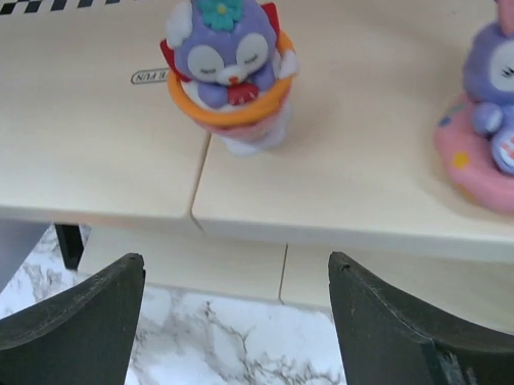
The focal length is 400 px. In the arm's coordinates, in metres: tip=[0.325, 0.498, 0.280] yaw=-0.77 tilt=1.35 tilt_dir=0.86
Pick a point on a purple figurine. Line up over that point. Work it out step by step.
Purple figurine: pixel (220, 45)
Going straight down, the gripper lands at: (320, 352)
Error right in the picture ≈ 0.009 m, ignoring height (the point only appears left of the landing spot because of the viewpoint)
Error up in the picture ≈ 0.061 m
Picture right, in the arm's axes = (cos(yaw), sin(yaw)) = (cos(-0.77), sin(-0.77)) = (0.718, -0.696)
Picture up, in the arm's axes = (-sin(yaw), cos(yaw)) = (0.696, 0.718)
Move = error right × picture right + error up × picture up = 0.009 × (0.718, -0.696) + 0.061 × (0.696, 0.718) = (0.049, 0.038) m
Target = tip + move = (0.325, 0.498) + (0.049, 0.038) = (0.374, 0.536) m
Length of the move = √(0.049² + 0.038²) = 0.062 m
Lined up already (within 0.02 m)? 0.062 ≥ 0.02, so no
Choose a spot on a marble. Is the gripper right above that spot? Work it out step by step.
Marble: pixel (231, 376)
Going straight down, the gripper lands at: (320, 352)
Error right in the picture ≈ -0.086 m
Error up in the picture ≈ -0.018 m
Picture right, in the arm's axes = (cos(yaw), sin(yaw)) = (cos(-0.77), sin(-0.77)) = (0.718, -0.696)
Picture up, in the arm's axes = (-sin(yaw), cos(yaw)) = (0.696, 0.718)
Move = error right × picture right + error up × picture up = -0.086 × (0.718, -0.696) + (-0.018) × (0.696, 0.718) = (-0.074, 0.047) m
Target = tip + move = (0.325, 0.498) + (-0.074, 0.047) = (0.251, 0.545) m
Length of the move = √((-0.074)² + 0.047²) = 0.088 m
Lined up (within 0.02 m)? 0.088 ≥ 0.02, so no
